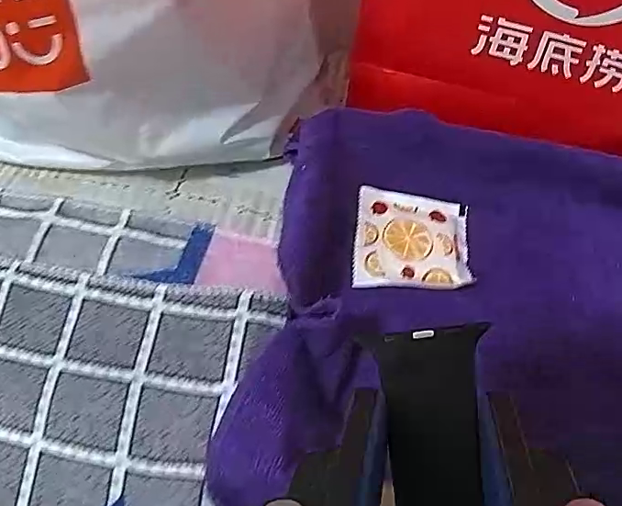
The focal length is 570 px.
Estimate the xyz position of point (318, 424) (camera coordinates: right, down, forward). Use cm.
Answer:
(0.2, 6.6, 21.1)

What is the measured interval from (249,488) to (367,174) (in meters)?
0.185

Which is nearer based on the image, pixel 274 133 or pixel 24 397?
pixel 24 397

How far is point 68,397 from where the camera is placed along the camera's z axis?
234 mm

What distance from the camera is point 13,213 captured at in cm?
28.9

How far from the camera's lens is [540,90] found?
30.2cm

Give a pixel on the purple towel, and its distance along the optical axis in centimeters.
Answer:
[559, 358], 25.9 centimeters

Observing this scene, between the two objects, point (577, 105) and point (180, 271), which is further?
point (577, 105)

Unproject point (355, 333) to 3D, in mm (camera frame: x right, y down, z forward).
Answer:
(20, 37, 259)

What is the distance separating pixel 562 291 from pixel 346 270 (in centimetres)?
12.0

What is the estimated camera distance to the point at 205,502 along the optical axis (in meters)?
0.206

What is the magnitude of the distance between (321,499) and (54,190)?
275 mm

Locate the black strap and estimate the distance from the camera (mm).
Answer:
[435, 451], 113 mm

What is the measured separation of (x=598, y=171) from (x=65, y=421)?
322 mm

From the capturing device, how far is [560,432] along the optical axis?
0.233m

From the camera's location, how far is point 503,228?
309mm

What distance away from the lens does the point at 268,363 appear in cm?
21.1

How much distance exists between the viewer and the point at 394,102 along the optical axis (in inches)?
13.12

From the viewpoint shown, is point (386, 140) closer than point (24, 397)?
No
